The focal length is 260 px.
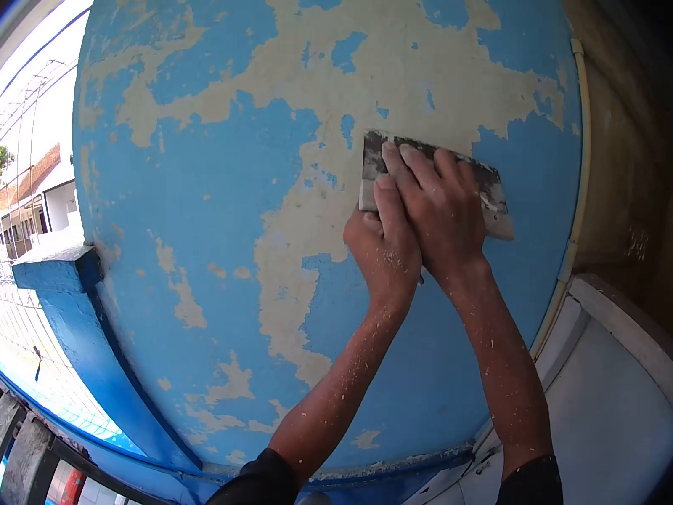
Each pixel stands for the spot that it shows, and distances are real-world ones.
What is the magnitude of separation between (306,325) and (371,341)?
0.506 feet

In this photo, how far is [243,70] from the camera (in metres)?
0.230

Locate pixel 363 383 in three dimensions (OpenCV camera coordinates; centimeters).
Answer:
(3.0, 14.2, 25.6)

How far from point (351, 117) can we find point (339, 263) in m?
0.186

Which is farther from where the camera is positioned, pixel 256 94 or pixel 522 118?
pixel 522 118

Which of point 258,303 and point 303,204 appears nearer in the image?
point 303,204

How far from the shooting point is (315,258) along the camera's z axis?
0.335m

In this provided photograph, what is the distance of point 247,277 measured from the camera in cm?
33.0

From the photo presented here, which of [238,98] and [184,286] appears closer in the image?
[238,98]

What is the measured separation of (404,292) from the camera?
0.769ft

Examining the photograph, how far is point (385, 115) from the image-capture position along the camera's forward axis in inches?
10.86

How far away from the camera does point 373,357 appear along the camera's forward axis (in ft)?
0.810

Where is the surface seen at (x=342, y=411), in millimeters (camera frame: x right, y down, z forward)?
(8, 175, 247)

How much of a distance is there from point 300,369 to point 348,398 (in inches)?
6.98

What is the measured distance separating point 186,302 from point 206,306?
33 mm

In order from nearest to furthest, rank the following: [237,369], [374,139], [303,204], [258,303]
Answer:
[374,139]
[303,204]
[258,303]
[237,369]

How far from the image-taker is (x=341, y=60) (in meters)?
0.243

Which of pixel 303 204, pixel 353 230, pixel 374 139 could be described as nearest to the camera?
pixel 353 230

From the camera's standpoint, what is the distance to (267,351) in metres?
0.383

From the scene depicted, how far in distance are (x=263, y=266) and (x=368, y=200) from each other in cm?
16.6

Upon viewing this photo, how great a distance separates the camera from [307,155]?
0.936 feet

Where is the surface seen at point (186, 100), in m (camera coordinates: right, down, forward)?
(-0.174, -0.185, 0.231)

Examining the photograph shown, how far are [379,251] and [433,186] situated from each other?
0.077m
